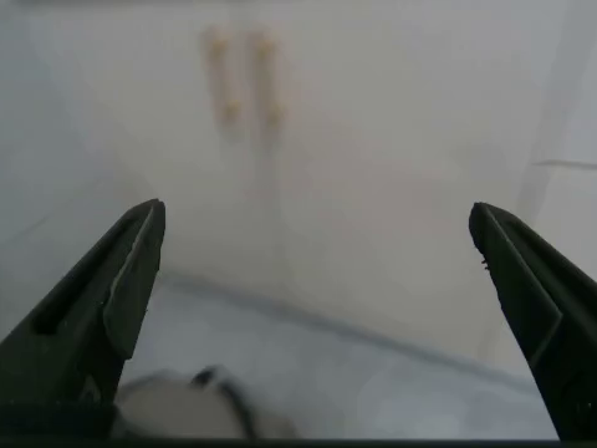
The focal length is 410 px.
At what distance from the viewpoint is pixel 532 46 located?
43.8 centimetres

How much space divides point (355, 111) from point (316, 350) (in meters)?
0.56

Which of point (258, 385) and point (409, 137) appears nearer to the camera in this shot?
point (409, 137)

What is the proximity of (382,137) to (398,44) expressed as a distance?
0.434 feet

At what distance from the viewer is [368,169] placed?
635mm

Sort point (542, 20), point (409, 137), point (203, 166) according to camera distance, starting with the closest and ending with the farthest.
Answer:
point (542, 20)
point (409, 137)
point (203, 166)

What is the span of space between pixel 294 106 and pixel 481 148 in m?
0.27

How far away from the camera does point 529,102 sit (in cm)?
47.6

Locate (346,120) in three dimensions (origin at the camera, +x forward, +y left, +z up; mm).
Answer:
(592, -69, 152)

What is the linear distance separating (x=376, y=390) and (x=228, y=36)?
709 mm

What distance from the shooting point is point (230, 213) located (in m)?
0.82

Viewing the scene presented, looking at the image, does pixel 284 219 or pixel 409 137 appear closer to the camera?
pixel 409 137

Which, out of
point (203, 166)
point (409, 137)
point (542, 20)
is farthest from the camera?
point (203, 166)

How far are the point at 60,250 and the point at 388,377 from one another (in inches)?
29.60

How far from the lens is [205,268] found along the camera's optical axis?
1.00 metres

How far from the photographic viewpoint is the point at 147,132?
764 millimetres

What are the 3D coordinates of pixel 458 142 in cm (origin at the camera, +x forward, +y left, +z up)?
(54.5, -21.3, 10.9)

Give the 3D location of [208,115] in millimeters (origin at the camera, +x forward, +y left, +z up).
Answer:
(679, 152, 184)

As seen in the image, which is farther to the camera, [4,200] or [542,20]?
[4,200]

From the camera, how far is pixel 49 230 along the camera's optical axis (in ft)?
2.74

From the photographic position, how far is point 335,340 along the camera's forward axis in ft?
3.03

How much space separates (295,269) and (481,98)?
507 millimetres

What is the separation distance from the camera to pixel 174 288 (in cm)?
108.3
